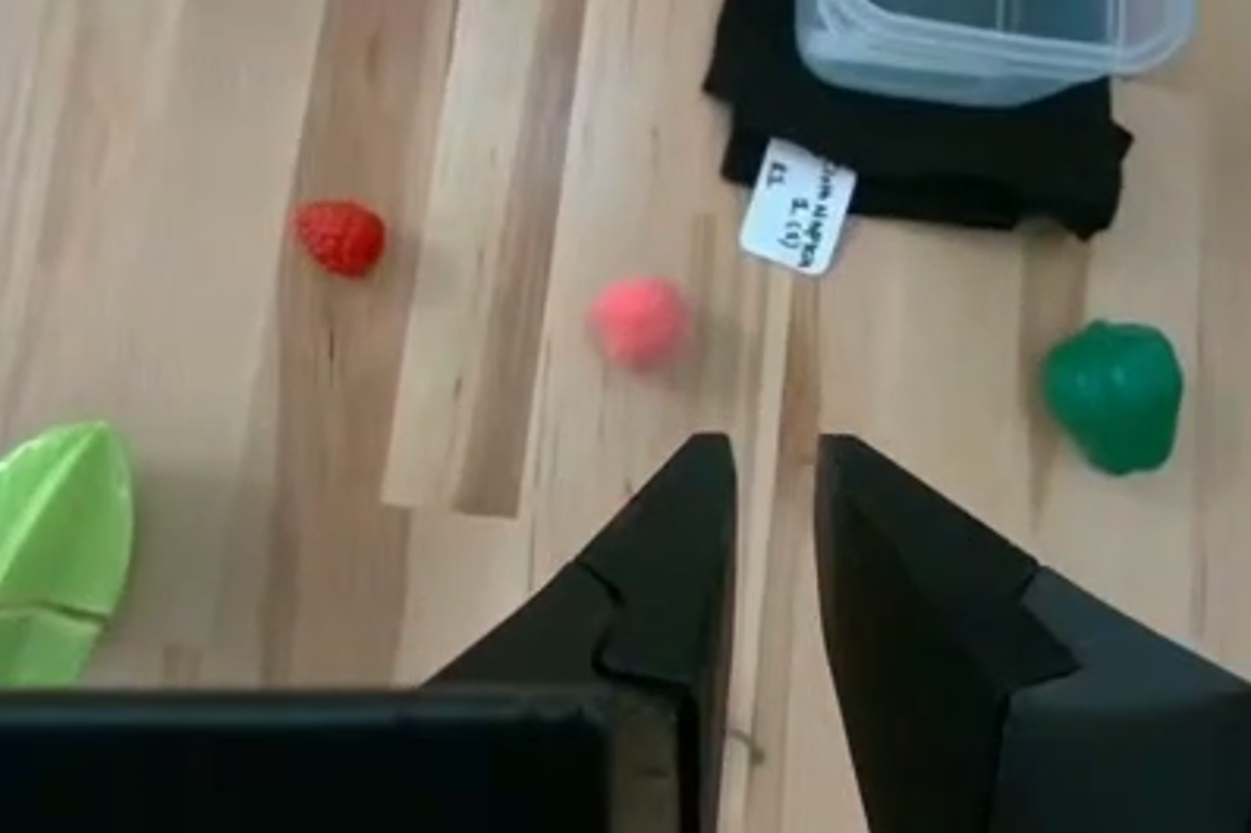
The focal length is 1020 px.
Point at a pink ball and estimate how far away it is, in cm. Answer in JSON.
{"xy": [639, 306], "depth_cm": 33.6}
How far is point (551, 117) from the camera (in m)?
0.36
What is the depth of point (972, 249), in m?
0.40
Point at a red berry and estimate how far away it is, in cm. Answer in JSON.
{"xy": [337, 227], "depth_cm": 31.9}
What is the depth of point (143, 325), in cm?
31.9
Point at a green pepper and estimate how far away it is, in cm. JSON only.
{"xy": [1114, 385], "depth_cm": 35.8}
